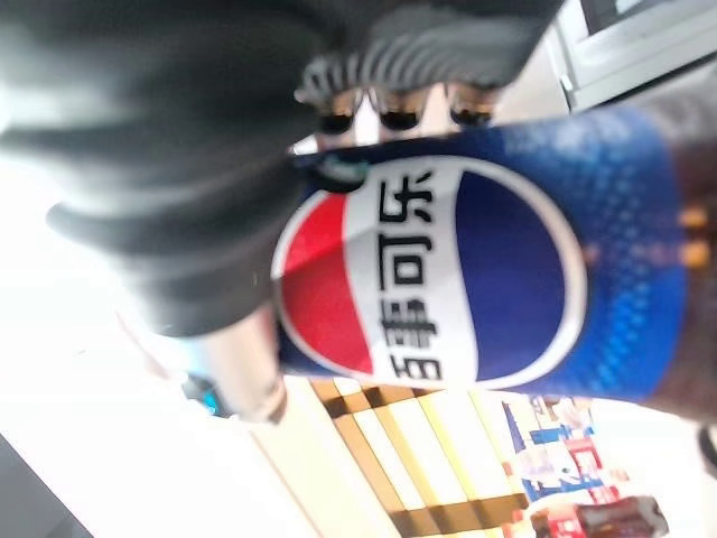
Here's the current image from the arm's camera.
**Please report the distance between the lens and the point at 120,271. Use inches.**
Around 2.4 in.

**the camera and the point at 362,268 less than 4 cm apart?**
No.

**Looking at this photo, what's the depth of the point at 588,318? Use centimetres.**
Around 7.5 cm.

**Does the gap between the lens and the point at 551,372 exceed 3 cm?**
Yes.

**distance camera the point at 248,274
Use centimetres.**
Around 6.9 cm.

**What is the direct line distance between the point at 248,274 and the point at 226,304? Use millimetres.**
Around 8 mm.

